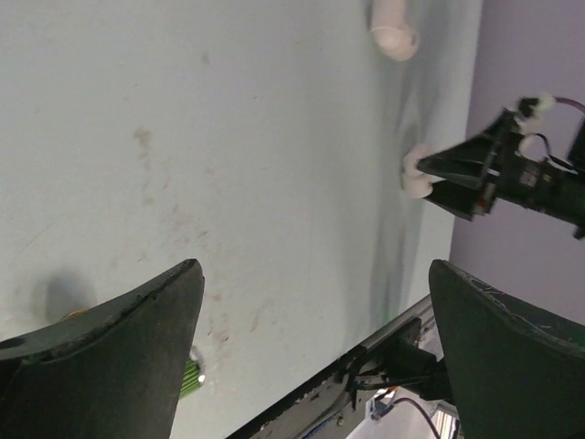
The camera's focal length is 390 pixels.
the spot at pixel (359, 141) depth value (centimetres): 43.3
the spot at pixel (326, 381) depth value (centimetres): 47.4
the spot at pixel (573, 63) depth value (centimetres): 62.6
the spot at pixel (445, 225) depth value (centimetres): 69.7
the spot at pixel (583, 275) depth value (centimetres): 66.1
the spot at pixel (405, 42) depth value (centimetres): 40.3
